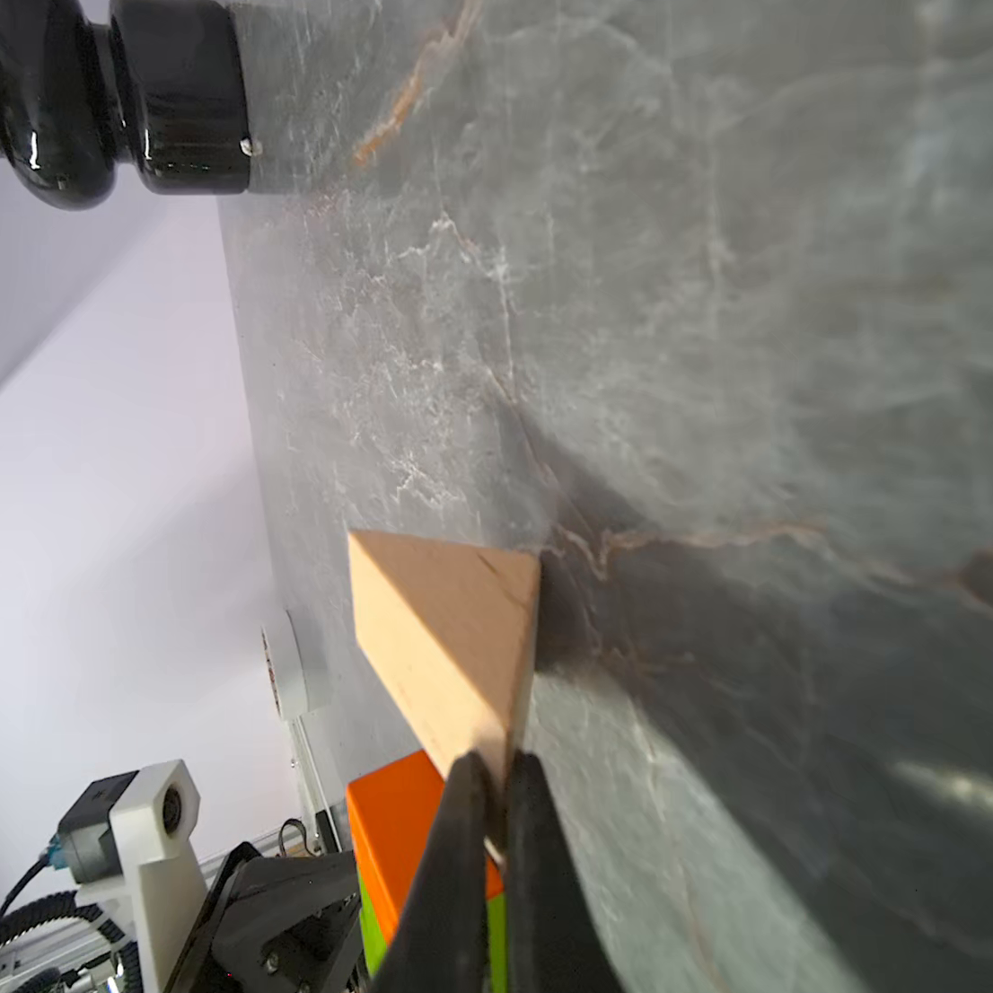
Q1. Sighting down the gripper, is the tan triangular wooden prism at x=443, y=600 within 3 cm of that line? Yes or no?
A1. yes

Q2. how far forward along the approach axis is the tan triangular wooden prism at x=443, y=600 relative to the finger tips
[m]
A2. Roughly 0.024 m.

